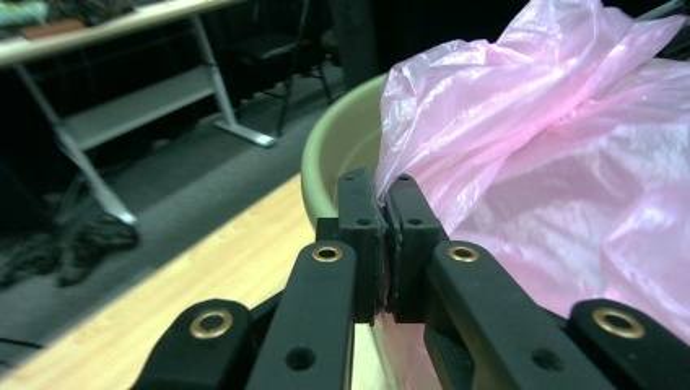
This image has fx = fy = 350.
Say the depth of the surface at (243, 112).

Maybe 2255 millimeters.

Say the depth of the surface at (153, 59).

Maybe 1755 millimeters.

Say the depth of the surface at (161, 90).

Maybe 1775 millimeters.

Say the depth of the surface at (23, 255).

Maybe 1375 millimeters.

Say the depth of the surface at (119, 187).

Maybe 1748 millimeters.

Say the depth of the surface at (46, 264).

Maybe 1324 millimeters.

